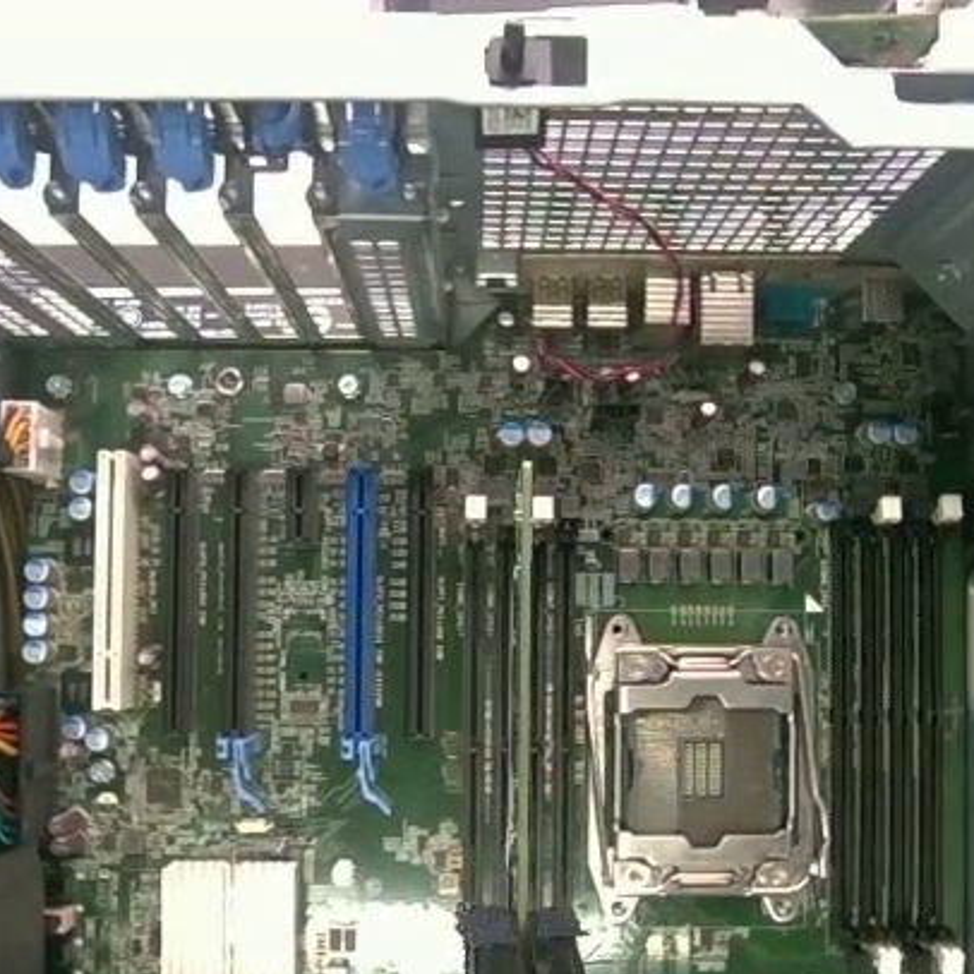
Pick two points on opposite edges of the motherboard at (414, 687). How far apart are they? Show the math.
Physical size ≈ 30.7 cm
Edges: (61, 692), (963, 680)
Apparent size = √((963 - 61)² + (692 - 680)²) = 902 px
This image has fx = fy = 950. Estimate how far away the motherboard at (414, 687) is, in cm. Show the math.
Depth = focal length × physical size / apparent size = 950 × 30.7 / 902 = 32.3 cm
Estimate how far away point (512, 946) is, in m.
0.126
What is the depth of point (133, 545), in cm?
31.8
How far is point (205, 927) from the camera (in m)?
0.312
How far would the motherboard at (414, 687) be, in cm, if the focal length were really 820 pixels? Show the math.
Depth = focal length × physical size / apparent size = 820 × 30.7 / 902 = 27.9 cm
